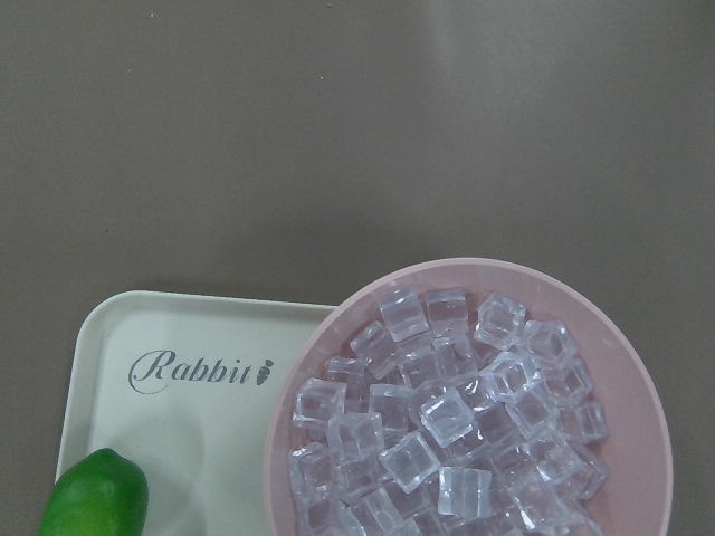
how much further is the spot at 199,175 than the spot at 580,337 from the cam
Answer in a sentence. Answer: The distance from the camera to the spot at 199,175 exceeds that to the spot at 580,337 by 0.065 m.
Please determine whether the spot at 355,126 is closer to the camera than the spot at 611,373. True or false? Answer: false
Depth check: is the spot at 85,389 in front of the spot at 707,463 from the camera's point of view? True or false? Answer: true
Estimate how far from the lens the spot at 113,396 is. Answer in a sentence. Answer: The distance from the camera to the spot at 113,396 is 0.321 m.
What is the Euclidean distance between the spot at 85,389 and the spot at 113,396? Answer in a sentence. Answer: The 3D distance between the spot at 85,389 and the spot at 113,396 comes to 0.017 m.
